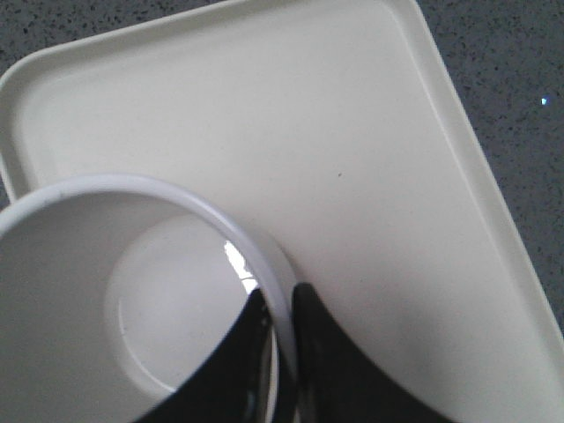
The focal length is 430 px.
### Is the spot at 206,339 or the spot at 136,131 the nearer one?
spot at 206,339

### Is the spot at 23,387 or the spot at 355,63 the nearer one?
spot at 23,387

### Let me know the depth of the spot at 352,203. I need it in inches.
8.8

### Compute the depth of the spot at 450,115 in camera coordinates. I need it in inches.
9.2

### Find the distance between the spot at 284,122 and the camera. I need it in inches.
8.8

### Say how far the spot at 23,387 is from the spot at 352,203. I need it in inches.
6.2

